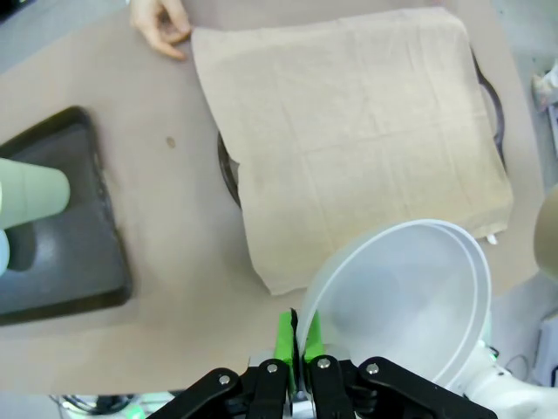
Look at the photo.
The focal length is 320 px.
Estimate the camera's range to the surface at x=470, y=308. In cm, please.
About 16 centimeters
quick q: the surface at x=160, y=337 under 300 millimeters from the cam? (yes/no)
No
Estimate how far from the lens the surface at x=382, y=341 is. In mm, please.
About 169 millimeters
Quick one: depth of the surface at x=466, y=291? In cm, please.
About 16 centimeters
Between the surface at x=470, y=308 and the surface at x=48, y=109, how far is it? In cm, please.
About 52 centimeters
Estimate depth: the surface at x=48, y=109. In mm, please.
About 352 millimeters
